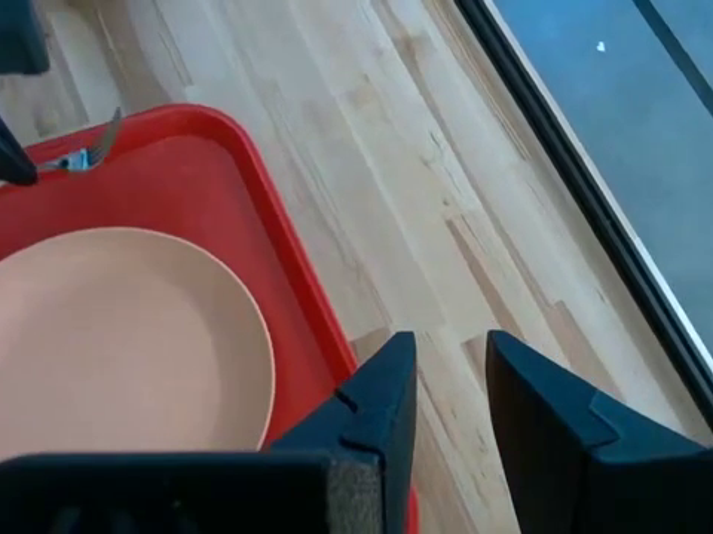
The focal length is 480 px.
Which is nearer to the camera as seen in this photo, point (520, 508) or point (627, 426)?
point (627, 426)

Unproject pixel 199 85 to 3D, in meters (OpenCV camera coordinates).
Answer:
(-0.154, -0.181, 0.496)

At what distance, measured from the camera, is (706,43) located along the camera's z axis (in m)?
1.663

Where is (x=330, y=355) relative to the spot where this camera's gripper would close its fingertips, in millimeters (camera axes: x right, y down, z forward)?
(-44, 57, 311)

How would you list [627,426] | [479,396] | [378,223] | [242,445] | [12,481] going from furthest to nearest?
[378,223], [479,396], [242,445], [627,426], [12,481]

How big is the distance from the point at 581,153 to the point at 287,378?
0.373 m

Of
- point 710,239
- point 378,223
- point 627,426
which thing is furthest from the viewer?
point 710,239

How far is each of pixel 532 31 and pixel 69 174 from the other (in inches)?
64.70

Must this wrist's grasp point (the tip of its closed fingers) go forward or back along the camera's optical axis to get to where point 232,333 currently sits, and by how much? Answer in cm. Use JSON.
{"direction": "forward", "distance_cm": 30.2}

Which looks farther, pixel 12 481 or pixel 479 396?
pixel 479 396

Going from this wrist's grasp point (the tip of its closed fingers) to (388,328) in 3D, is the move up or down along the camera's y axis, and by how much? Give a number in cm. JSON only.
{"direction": "down", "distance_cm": 3.7}

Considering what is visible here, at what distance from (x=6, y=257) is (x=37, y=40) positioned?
20.7cm

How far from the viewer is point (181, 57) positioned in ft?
1.654

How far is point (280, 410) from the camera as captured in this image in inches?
16.18

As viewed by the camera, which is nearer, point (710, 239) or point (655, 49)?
point (710, 239)

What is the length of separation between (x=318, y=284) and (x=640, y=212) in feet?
4.602

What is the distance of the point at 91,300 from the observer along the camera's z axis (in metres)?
0.421

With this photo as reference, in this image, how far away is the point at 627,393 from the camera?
1.409 ft

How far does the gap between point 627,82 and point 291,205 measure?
1.626m

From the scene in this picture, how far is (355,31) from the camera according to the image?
52.7cm

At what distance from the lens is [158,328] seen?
418 millimetres

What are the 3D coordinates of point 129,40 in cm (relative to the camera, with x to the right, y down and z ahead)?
(-22.5, -22.7, 50.6)

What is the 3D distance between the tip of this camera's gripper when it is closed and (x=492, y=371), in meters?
0.013

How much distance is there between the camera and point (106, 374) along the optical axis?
1.334 feet

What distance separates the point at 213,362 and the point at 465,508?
0.799 ft

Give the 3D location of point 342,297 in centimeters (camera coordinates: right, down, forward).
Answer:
(-1.1, 2.8, 44.3)

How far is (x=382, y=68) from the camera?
1.691ft
